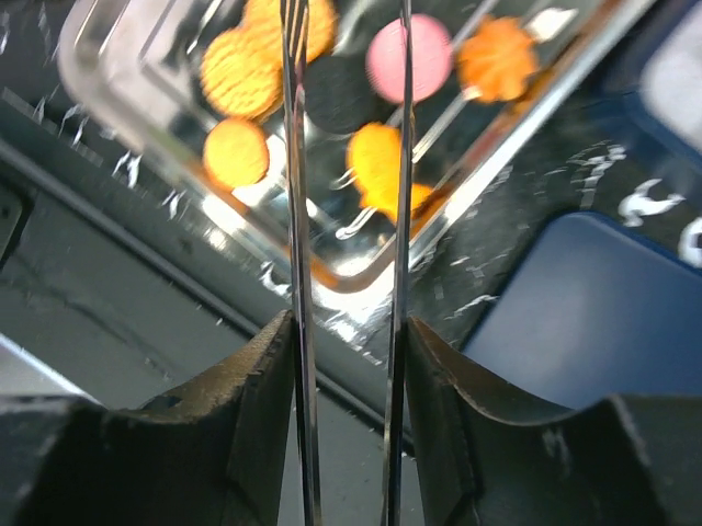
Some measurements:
(1) From the camera's view, to sweep the round cookie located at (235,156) away from the gripper, do you sweep to the left?
Solution: yes
(2) Which side edge, left or right, would the round cookie leave the frame through if it took the shortest horizontal path out?
Solution: left
